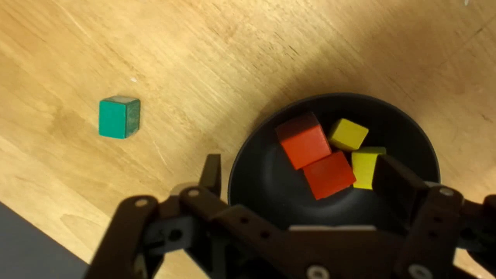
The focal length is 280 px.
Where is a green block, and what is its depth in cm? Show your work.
Pixel: (119, 107)
Edges: (99, 116), (139, 118)
Span in pixels = sqrt((139 - 99)**2 + (118 - 116)**2) = 40 px
Actual span ~ 3.6 cm
Distance from the camera = focal length * actual span / span in pixels = 280 * 3.6 / 40 = 25.2 cm
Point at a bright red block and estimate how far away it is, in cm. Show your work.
Pixel: (329, 175)
Edges: (309, 185), (349, 165)
Span in pixels = sqrt((349 - 309)**2 + (185 - 165)**2) = 45 px
Actual span ~ 4.0 cm
Distance from the camera = focal length * actual span / span in pixels = 280 * 4.0 / 45 = 24.9 cm
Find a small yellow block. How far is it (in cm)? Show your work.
Pixel: (348, 133)
Edges: (331, 128), (361, 142)
Span in pixels = sqrt((361 - 331)**2 + (142 - 128)**2) = 33 px
Actual span ~ 3.0 cm
Distance from the camera = focal length * actual span / span in pixels = 280 * 3.0 / 33 = 25.5 cm
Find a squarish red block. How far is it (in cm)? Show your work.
Pixel: (300, 133)
Edges: (293, 118), (313, 162)
Span in pixels = sqrt((313 - 293)**2 + (162 - 118)**2) = 48 px
Actual span ~ 4.3 cm
Distance from the camera = focal length * actual span / span in pixels = 280 * 4.3 / 48 = 25.1 cm
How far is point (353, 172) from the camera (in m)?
0.269
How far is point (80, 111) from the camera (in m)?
0.286
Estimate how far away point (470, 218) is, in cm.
11.2
